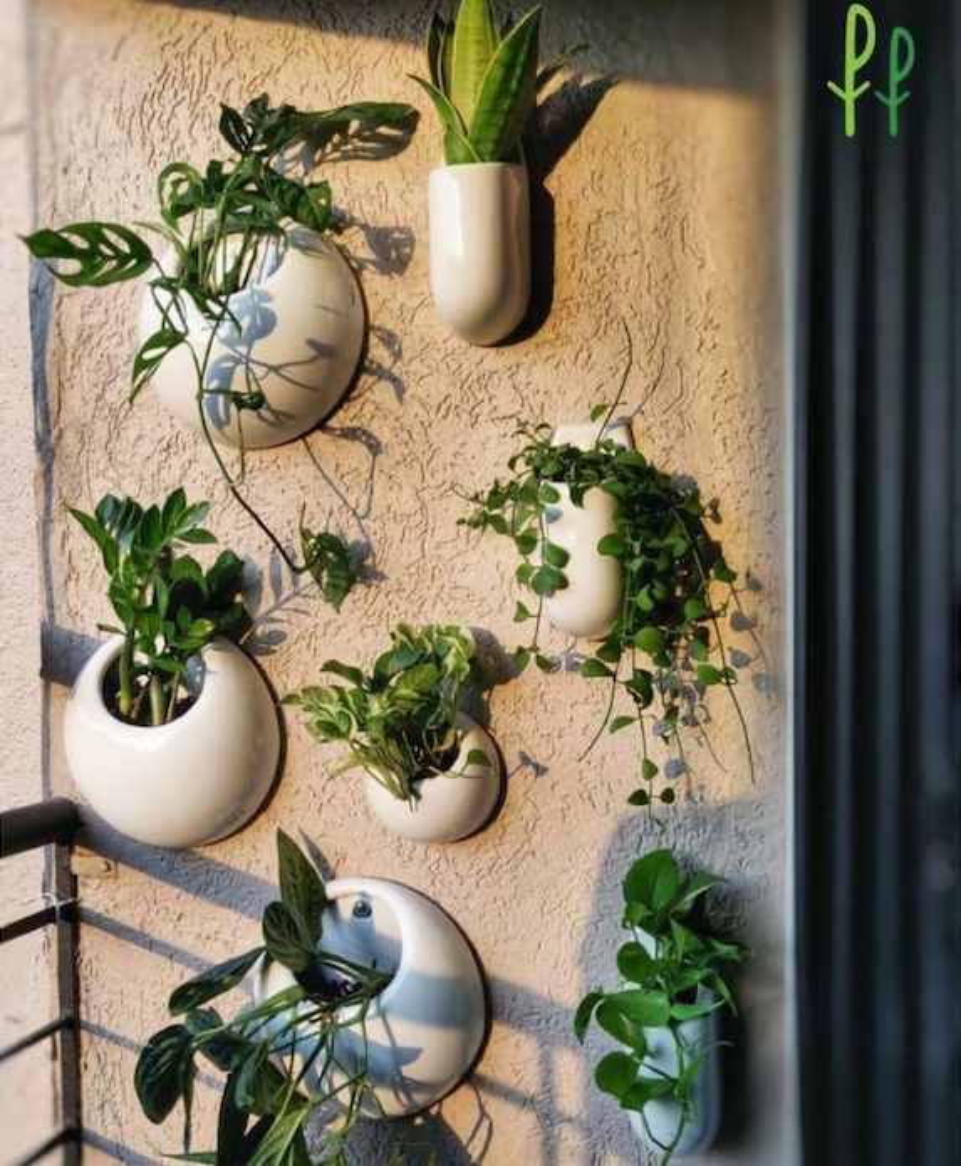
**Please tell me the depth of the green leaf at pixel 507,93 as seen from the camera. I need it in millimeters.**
That's 1426 millimeters.

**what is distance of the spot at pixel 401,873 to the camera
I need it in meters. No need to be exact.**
Somewhere near 1.55 meters.

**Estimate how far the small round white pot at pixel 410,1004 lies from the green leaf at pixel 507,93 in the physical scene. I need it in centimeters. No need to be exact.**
80 centimeters

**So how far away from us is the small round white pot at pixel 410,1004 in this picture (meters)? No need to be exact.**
I'd say 1.47 meters.

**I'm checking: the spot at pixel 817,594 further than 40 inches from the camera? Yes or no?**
yes

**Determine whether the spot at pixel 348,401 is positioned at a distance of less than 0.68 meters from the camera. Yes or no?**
no

